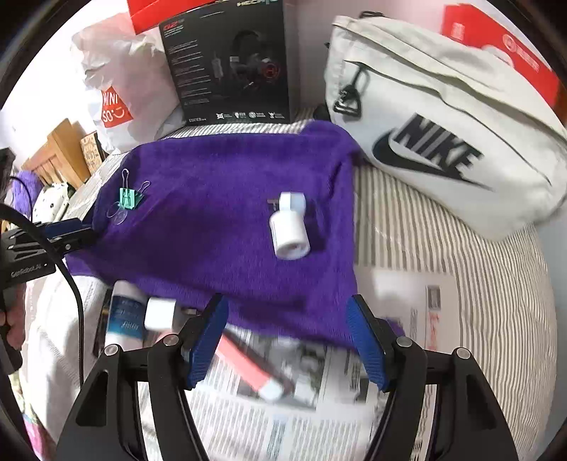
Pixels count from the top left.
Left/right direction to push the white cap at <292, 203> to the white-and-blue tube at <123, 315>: left.
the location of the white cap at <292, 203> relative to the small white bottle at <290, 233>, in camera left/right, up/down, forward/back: 0cm to the right, 3cm up and 2cm forward
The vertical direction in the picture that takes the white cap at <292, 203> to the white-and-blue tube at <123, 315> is down.
